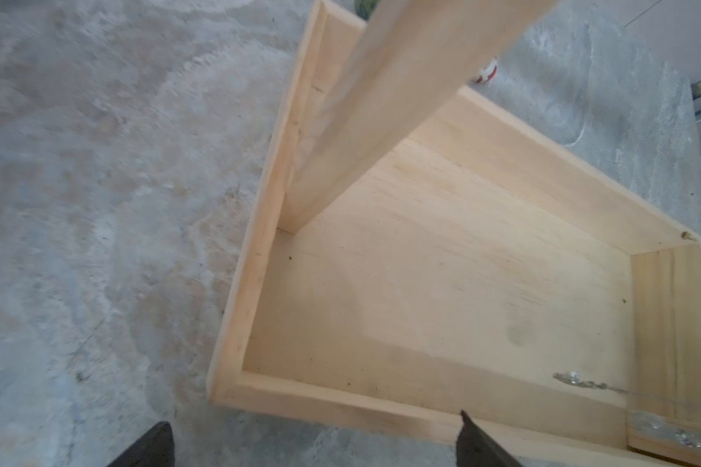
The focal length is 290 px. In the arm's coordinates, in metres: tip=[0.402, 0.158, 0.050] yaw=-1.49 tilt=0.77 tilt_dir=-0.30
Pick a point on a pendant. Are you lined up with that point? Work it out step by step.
Pendant: pixel (576, 379)
Where the gripper would land if lowered straight down: (285, 412)
Offset right in the image ≈ 0.198 m
Offset up in the image ≈ 0.007 m
Image right, in the arm's axes = (cos(yaw), sin(yaw)) = (cos(-1.49), sin(-1.49)) = (0.081, -0.997)
Image up, in the arm's axes = (-sin(yaw), cos(yaw)) = (0.997, 0.081)
Move = offset right × image right + offset up × image up = 0.198 × (0.081, -0.997) + 0.007 × (0.997, 0.081) = (0.023, -0.197) m
New position = tip + move = (0.402, 0.158) + (0.023, -0.197) = (0.425, -0.039) m
Distance to move = √(0.023² + (-0.197)²) = 0.198 m
Lined up (within 0.02 m)? 0.198 ≥ 0.02, so no
